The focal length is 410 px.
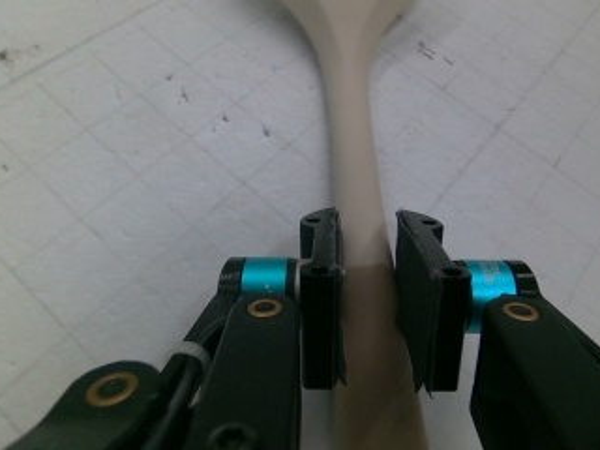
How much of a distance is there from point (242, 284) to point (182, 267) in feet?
0.139

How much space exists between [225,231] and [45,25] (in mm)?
103

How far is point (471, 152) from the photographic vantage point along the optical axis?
137mm

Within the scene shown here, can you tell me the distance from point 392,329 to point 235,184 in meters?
0.064

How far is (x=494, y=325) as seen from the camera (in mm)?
64

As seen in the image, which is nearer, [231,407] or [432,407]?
[231,407]

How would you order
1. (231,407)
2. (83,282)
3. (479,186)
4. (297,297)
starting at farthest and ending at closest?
(479,186)
(83,282)
(297,297)
(231,407)

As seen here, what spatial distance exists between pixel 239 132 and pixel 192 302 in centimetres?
5.7

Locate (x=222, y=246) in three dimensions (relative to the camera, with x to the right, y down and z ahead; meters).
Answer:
(-0.022, 0.006, 0.117)

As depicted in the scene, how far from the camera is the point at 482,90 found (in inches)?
5.87

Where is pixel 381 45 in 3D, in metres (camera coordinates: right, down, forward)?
(0.032, -0.069, 0.155)

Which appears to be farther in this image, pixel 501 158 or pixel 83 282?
pixel 501 158

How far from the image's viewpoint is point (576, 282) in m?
0.119

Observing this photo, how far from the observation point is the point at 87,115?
13.3cm

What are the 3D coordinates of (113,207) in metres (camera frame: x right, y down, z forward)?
(-0.053, -0.005, 0.120)

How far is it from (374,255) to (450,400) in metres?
0.037

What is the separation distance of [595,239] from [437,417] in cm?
8.4

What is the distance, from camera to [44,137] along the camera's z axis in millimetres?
129

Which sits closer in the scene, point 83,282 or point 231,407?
point 231,407

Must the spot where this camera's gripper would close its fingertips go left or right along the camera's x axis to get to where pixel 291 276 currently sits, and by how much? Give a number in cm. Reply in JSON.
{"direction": "left", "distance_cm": 1.9}

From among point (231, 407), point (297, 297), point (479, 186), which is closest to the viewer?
point (231, 407)

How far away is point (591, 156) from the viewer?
14.0 centimetres

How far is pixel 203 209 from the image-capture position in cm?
12.2

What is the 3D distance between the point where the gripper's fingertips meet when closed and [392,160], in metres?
0.038

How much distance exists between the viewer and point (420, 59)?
154mm

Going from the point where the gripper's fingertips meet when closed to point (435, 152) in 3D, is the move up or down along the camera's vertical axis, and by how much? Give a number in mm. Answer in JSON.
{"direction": "up", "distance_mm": 32}

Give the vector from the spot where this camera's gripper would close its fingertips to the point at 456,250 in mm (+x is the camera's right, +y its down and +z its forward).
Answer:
(30, 0, 8)
